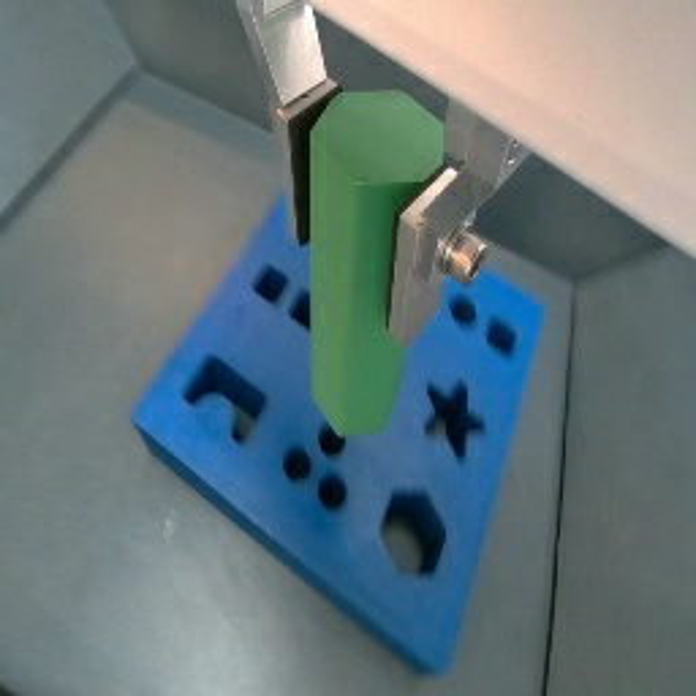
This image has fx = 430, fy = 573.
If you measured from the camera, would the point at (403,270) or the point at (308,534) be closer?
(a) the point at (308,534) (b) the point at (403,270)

b

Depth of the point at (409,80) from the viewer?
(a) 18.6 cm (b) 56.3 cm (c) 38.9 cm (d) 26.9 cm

c

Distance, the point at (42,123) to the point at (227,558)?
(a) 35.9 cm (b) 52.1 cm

a

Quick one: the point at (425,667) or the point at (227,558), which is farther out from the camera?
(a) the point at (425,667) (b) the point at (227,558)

b

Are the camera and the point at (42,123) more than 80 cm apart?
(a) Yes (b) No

b

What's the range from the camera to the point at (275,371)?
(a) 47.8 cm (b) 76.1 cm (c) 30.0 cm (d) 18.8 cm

c

